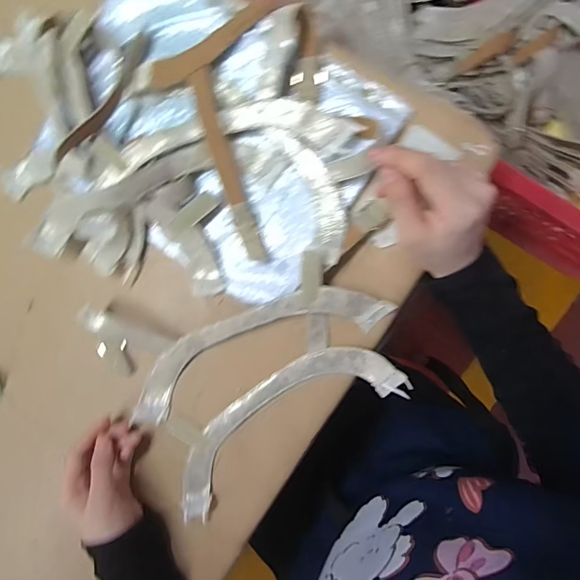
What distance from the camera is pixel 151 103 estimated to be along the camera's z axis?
15.41 inches

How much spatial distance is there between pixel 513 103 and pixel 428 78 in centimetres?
10.8

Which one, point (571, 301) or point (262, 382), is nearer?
point (262, 382)

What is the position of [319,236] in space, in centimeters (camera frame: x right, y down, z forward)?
(2.7, -4.8, 37.1)

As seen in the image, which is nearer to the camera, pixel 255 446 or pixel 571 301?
pixel 255 446

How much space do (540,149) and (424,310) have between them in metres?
0.244

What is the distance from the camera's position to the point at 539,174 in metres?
0.518

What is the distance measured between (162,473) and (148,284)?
0.618 ft

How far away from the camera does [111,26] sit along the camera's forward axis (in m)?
0.383

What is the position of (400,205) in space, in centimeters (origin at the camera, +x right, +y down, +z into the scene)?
(8.0, -6.1, 29.8)

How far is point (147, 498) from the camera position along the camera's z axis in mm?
413

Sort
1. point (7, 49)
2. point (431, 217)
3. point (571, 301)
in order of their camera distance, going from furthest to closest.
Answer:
point (571, 301) → point (7, 49) → point (431, 217)

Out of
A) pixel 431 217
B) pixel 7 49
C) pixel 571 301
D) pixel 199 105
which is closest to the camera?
pixel 431 217

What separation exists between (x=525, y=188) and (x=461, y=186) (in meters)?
0.189

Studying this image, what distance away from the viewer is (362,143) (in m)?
0.346

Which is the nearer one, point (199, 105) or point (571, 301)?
point (199, 105)

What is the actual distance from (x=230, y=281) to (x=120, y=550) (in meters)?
0.269

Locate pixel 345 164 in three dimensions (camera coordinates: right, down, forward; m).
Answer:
(0.048, -0.108, 0.357)

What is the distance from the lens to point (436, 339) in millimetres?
559

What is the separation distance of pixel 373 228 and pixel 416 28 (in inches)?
12.85

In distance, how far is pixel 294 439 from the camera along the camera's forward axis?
394 mm

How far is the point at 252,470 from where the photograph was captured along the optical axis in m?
0.399

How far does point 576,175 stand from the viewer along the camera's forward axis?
50.5 centimetres
